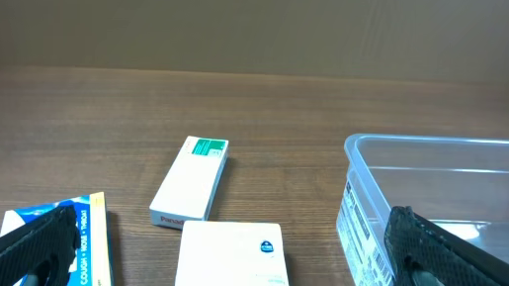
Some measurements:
Hey, is the container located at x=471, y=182 within 21 inches of your fingertips right now?
Answer:
yes
If the gripper moves 10 inches in the direction it points, is it still short of the white box located at x=184, y=198, or not?
Answer:
no
Can you see if the white box located at x=184, y=198 is left of the fingertips?
Answer:
yes
